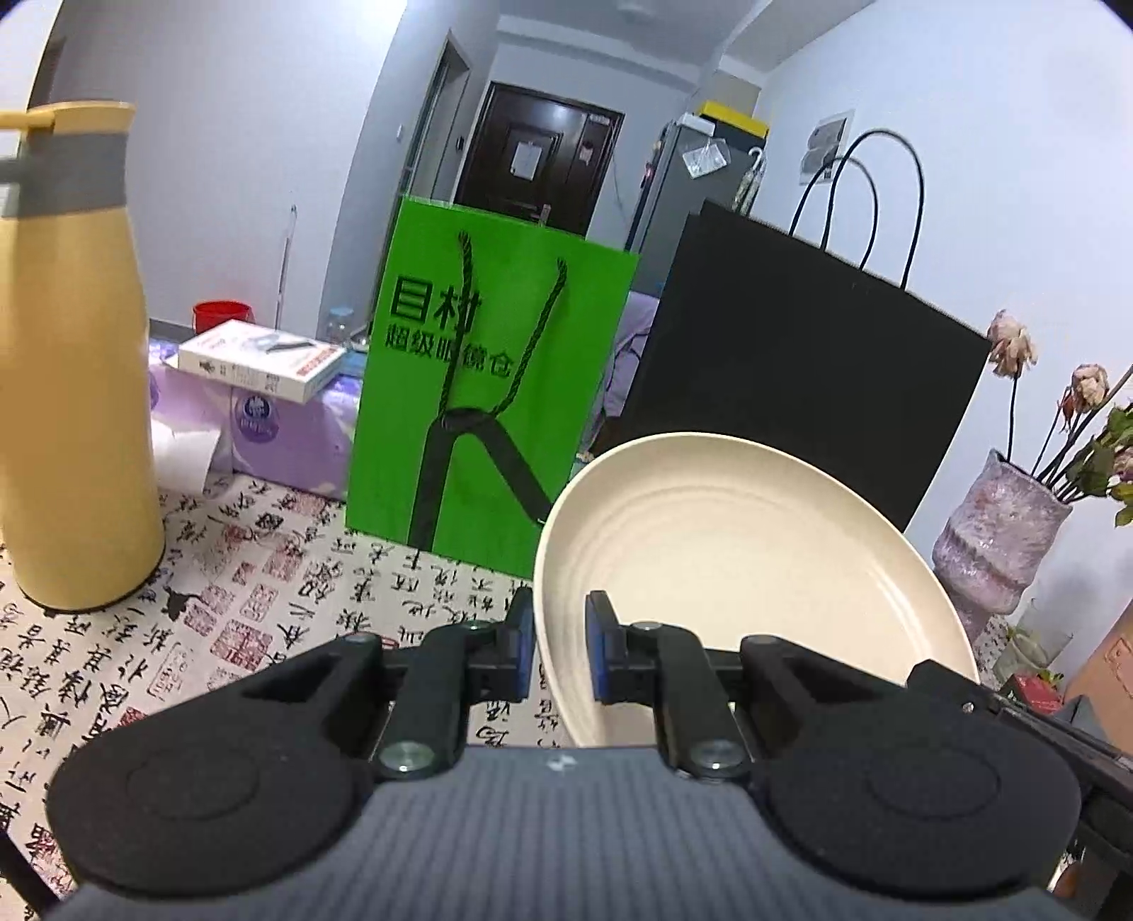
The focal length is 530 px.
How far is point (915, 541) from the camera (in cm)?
100.8
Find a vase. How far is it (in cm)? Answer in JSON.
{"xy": [991, 539], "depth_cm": 43.9}
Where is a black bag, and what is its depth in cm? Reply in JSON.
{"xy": [800, 383], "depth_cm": 37.0}
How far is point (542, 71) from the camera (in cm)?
376.5
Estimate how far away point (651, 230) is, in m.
2.77
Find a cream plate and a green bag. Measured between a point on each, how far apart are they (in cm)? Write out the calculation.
Cream plate: at (736, 567), depth ~ 22.1 cm
Green bag: at (488, 397), depth ~ 39.5 cm
Gap in the image plane ~ 16.5 cm
Depth gap = 39.5 - 22.1 = 17.4 cm
Distance = sqrt(gap in the image plane**2 + depth gap**2) = sqrt(16.5**2 + 17.4**2) = 24.0 cm
